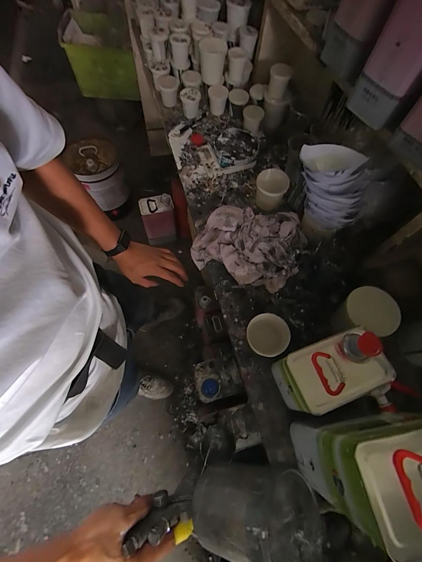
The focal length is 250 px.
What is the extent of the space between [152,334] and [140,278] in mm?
798

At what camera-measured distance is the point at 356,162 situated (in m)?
0.564

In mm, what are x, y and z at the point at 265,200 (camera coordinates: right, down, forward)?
(167, -247, 779)

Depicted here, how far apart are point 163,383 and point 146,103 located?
148.4 centimetres

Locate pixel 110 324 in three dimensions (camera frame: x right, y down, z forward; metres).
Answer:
(-0.162, 0.069, 0.405)

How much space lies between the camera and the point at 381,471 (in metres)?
0.287

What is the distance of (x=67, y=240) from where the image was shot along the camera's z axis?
35.1cm

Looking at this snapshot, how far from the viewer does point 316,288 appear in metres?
0.687

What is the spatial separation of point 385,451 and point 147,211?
1.237 m

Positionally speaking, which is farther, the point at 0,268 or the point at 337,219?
the point at 337,219

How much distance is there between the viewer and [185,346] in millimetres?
1298

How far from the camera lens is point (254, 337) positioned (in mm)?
562

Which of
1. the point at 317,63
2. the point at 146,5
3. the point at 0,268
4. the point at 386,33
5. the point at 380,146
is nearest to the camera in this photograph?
the point at 0,268

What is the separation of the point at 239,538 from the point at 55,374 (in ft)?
0.864

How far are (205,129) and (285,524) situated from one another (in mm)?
1012

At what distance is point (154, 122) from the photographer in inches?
58.32

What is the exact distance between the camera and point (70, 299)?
0.948 feet

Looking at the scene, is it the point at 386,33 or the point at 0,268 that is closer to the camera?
the point at 0,268

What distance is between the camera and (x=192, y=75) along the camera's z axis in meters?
0.905

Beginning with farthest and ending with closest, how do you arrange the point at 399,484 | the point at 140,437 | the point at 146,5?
1. the point at 140,437
2. the point at 146,5
3. the point at 399,484

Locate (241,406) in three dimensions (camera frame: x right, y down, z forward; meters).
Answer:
(0.086, 0.355, 0.714)

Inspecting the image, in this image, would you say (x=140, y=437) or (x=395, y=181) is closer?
(x=395, y=181)

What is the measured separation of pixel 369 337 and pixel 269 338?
0.611 feet
